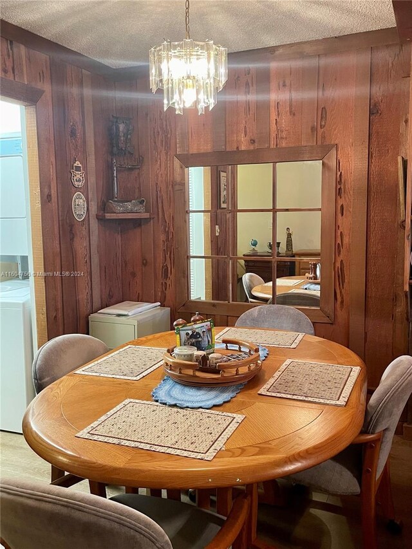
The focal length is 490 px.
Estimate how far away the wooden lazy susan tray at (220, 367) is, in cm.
179.2
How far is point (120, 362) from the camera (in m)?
2.084
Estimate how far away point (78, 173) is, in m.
3.328
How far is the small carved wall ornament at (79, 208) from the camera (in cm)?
335.4
